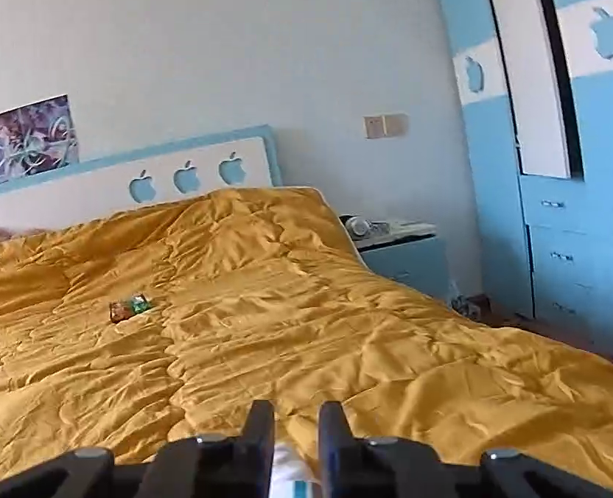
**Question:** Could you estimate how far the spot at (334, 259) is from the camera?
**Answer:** 145.5 centimetres

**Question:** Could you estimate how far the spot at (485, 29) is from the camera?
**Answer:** 185.9 centimetres

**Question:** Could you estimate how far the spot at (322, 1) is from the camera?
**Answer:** 207.6 centimetres

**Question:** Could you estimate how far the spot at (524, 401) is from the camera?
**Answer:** 42.6 centimetres

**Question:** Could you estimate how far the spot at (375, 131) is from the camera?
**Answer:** 217.3 centimetres

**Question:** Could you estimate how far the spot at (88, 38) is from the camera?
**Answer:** 191.5 centimetres

